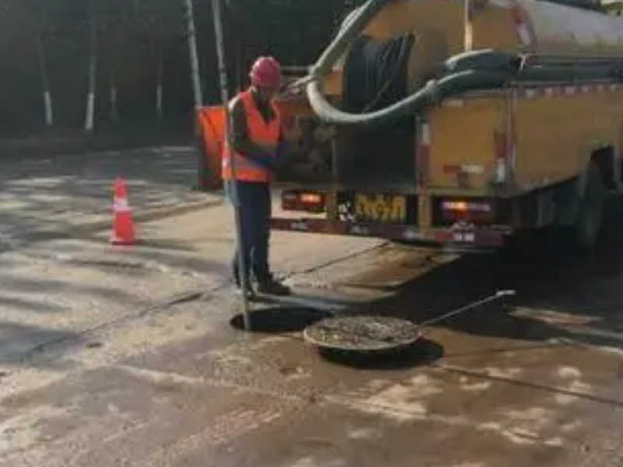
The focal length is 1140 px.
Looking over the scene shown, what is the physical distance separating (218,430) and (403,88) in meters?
4.22

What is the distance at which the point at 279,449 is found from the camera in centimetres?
575

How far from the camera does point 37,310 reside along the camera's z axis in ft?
28.9

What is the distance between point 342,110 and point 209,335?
95.8 inches

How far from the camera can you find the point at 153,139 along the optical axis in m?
31.4

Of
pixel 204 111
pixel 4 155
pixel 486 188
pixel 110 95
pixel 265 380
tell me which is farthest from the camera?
pixel 110 95

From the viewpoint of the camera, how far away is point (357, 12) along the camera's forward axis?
10016mm

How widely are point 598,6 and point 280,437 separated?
28.5ft

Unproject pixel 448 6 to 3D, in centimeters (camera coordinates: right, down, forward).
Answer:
(117, -194, 977)

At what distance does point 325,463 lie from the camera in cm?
555

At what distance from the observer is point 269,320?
8.41 m

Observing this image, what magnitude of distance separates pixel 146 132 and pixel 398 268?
2310cm

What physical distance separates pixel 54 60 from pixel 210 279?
23.6 meters

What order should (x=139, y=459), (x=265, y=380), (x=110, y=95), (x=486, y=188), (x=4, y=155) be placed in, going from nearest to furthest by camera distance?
(x=139, y=459) < (x=265, y=380) < (x=486, y=188) < (x=4, y=155) < (x=110, y=95)

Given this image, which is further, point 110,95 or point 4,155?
point 110,95

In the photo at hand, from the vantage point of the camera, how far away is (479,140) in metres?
8.51

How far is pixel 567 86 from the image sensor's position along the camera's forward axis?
31.8ft

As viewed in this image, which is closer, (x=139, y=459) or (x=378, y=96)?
(x=139, y=459)

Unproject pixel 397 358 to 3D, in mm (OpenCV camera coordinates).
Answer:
(556, 808, 7395)

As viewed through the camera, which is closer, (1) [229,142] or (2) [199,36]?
(1) [229,142]

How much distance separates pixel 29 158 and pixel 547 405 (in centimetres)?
2058

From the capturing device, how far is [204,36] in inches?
1462

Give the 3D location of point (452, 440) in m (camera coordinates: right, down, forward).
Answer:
(0.72, 1.06, 5.87)
